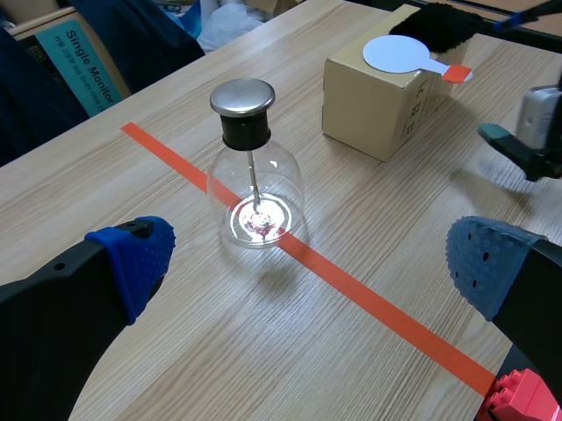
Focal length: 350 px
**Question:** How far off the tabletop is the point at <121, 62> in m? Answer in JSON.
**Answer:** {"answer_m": 0.031}

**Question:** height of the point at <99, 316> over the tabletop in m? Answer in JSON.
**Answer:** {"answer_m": 0.225}

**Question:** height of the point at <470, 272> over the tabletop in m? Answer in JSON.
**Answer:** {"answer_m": 0.210}

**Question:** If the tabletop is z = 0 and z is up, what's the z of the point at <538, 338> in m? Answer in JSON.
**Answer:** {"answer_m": 0.217}

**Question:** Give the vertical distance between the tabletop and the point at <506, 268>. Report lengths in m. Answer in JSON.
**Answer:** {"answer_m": 0.222}

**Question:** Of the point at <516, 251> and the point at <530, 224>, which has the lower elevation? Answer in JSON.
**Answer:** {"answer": "point at <530, 224>"}

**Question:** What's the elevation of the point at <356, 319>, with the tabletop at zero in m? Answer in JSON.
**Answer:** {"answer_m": 0.000}

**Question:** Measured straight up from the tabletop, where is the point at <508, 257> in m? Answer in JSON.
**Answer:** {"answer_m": 0.224}

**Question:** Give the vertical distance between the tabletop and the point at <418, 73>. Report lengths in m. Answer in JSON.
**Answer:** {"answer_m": 0.100}

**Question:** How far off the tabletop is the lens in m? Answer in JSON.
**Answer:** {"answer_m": 0.300}

